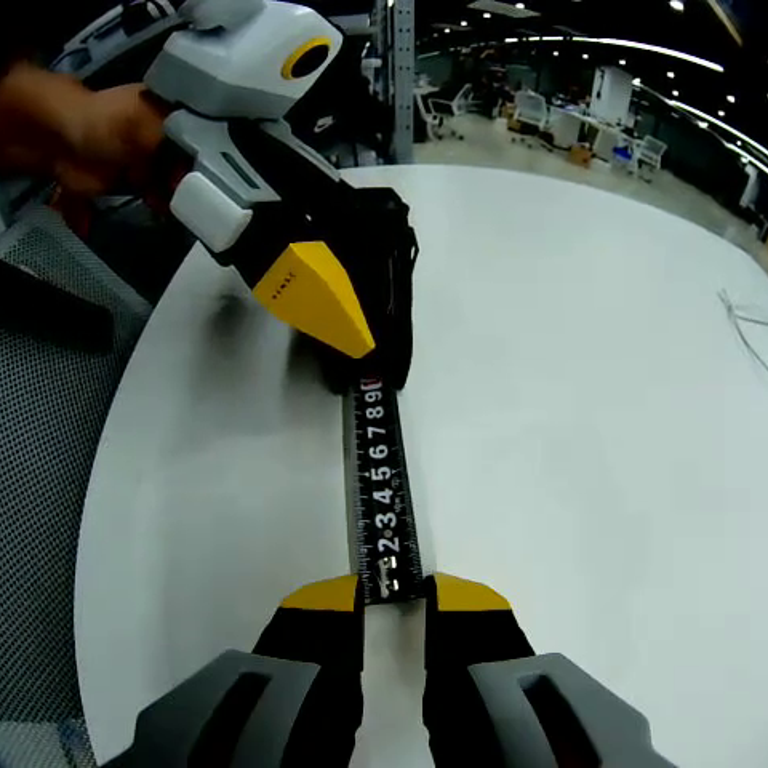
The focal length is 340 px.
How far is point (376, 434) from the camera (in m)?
0.147
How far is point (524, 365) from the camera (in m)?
0.183
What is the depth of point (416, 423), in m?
0.163
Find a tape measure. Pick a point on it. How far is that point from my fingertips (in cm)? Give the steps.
Where the fingertips would meet: at (406, 562), depth ~ 12.5 cm
Tape measure: at (389, 572), depth ~ 10.8 cm
Ahead = object depth - fingertip depth = 10.8 - 12.5 = -1.7 cm
Right of the fingertips ~ -0.6 cm
Down from the fingertips ~ -0.5 cm
Straight-line distance = sqrt(ahead**2 + right**2 + down**2) = sqrt((-1.7)**2 + (-0.6)**2 + (-0.5)**2) = 1.9 cm
